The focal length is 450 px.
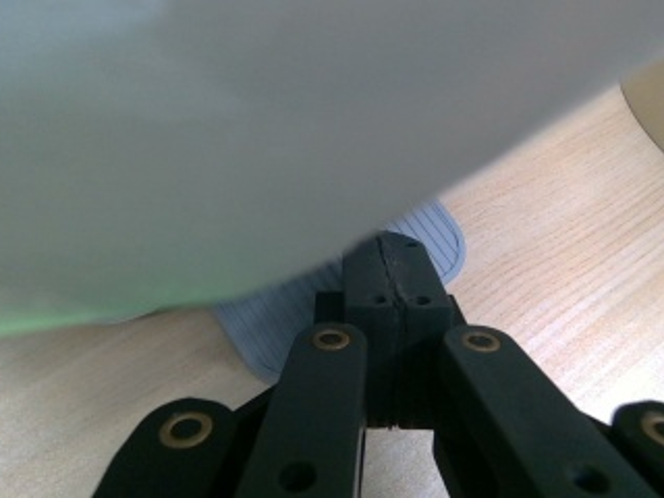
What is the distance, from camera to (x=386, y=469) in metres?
0.106

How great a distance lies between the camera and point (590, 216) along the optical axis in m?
0.151

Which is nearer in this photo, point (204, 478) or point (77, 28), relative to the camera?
point (204, 478)

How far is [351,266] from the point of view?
93 mm

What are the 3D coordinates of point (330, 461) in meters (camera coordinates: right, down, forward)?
(0.000, 0.023, 0.049)

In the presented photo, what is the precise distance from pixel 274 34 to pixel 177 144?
3.6cm

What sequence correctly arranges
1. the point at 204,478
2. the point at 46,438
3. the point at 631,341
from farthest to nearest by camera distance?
the point at 631,341, the point at 46,438, the point at 204,478

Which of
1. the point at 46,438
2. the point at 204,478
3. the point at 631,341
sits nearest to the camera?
the point at 204,478

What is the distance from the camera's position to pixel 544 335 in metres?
0.127

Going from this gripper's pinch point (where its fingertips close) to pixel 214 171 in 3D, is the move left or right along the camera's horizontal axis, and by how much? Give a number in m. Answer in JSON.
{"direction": "left", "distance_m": 0.042}

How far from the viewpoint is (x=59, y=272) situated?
11.5 centimetres

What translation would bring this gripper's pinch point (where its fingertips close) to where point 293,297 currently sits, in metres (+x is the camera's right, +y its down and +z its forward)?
(-0.022, 0.004, -0.003)

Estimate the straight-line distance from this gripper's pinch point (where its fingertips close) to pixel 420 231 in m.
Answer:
0.032

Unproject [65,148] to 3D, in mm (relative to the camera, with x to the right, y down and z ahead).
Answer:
(-65, -25, 111)

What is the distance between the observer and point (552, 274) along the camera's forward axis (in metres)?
0.138

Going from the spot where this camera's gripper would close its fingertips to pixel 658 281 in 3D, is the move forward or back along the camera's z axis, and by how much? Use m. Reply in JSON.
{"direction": "forward", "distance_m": 0.026}

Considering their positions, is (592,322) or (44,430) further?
(592,322)

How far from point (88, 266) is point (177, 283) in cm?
2.2

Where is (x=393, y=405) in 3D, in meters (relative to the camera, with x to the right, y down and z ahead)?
(0.011, 0.028, 0.080)

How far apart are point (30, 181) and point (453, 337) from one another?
0.344ft

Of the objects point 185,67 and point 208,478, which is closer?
point 208,478

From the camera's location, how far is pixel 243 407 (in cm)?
6.7

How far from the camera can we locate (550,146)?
16.6 cm

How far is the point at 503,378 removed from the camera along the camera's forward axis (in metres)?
0.062

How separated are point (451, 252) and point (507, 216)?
0.027m
